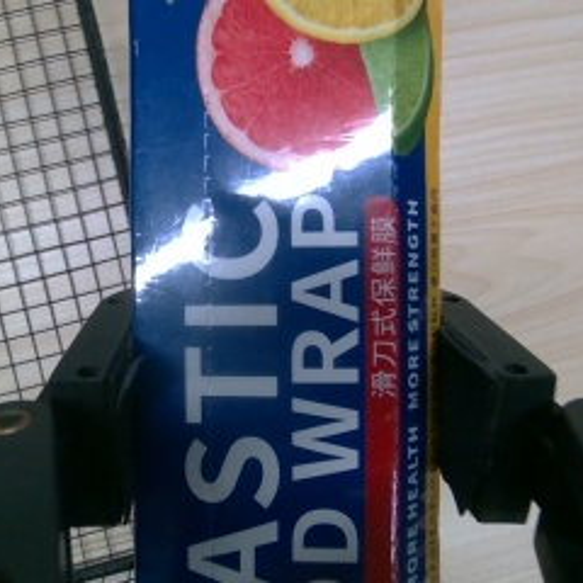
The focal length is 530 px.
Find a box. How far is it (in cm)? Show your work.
Pixel: (287, 127)
Edges: (137, 291), (438, 291)
Size in the image = 438 - 137 = 301 px
True size ≈ 4.6 cm
Distance from the camera = focal length * true size / size in the image = 530 * 4.6 / 301 = 8.1 cm
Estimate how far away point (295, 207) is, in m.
0.080
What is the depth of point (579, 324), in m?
0.278
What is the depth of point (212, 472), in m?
0.080
